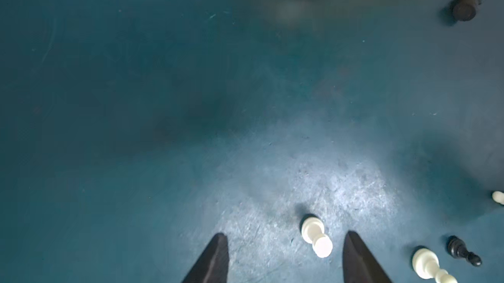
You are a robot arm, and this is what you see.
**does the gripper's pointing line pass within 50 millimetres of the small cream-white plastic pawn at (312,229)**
no

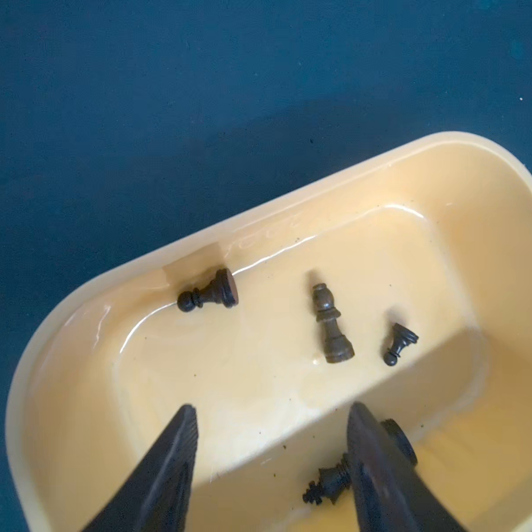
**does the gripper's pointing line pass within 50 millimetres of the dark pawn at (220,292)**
yes

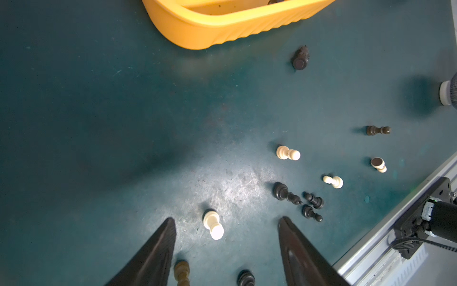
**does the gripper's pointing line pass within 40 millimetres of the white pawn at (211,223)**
no

